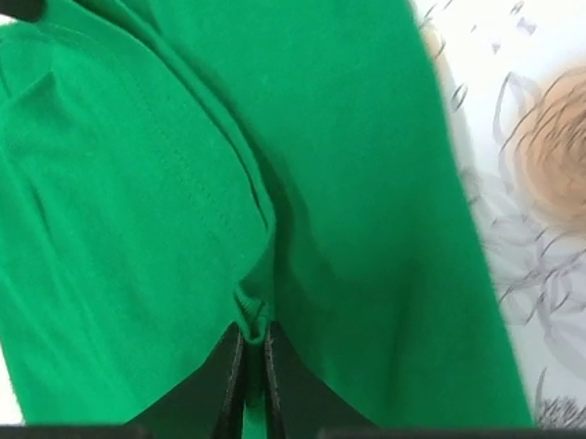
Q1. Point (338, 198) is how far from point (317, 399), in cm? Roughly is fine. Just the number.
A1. 7

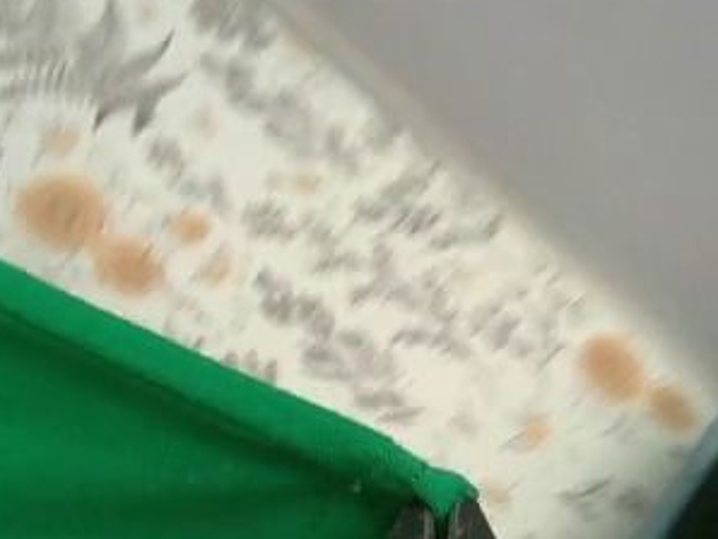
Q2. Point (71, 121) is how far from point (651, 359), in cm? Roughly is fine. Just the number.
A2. 33

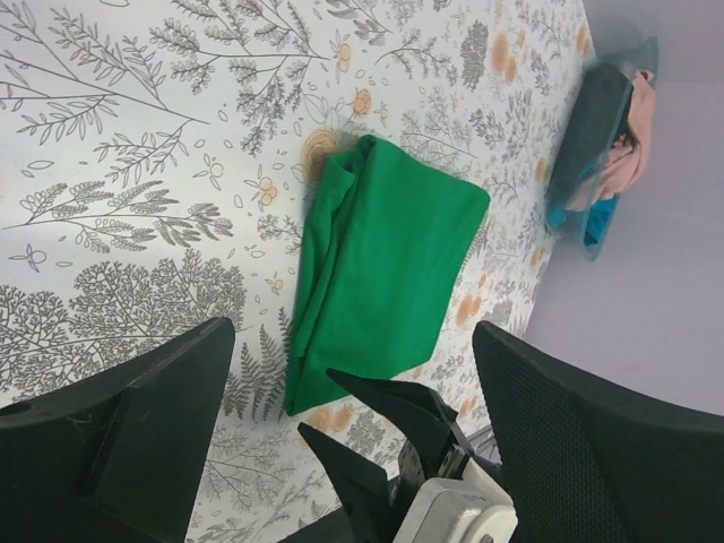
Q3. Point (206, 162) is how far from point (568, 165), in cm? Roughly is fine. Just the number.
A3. 66

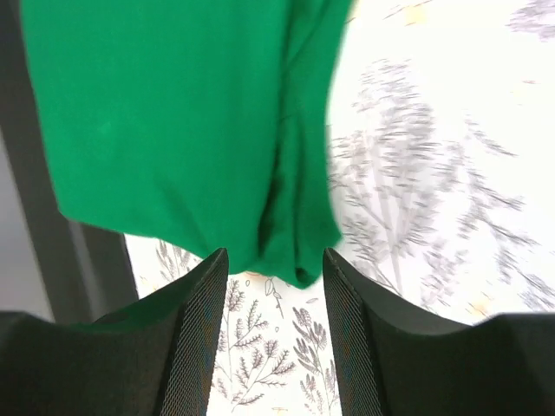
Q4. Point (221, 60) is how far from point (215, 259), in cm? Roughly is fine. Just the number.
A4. 11

